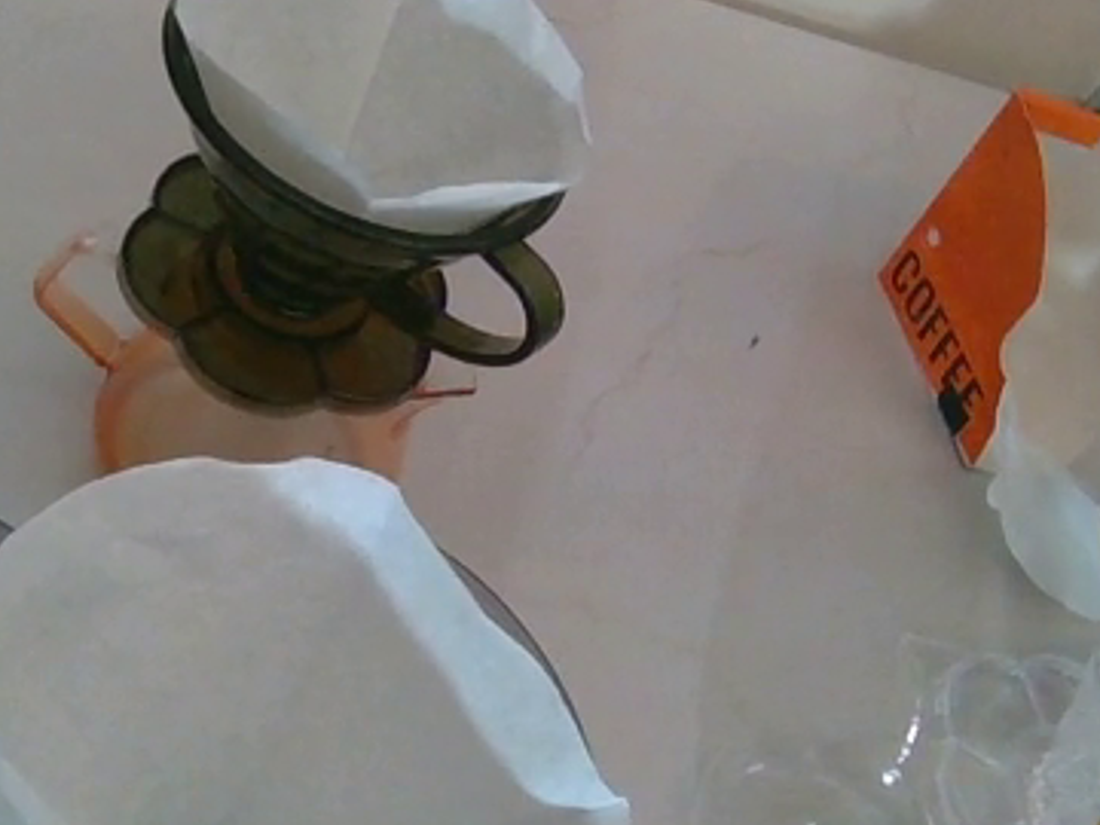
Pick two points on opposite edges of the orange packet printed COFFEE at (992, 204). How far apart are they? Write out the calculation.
Actual size ≈ 14.5 cm
Opposite edges: (928, 379), (1033, 96)
Size in the image = √((1033 − 928)² + (379 − 96)²) = 302 px
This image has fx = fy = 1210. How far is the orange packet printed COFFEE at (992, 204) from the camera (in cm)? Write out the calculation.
Distance = focal length × actual size / size in the image = 1210 × 14.5 / 302 = 58.1 cm
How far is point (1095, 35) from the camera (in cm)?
87.3
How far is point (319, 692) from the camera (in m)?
0.20
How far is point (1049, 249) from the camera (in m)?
0.54
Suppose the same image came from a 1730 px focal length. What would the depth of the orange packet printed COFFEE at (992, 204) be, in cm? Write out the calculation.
Distance = focal length × actual size / size in the image = 1730 × 14.5 / 302 = 83.1 cm
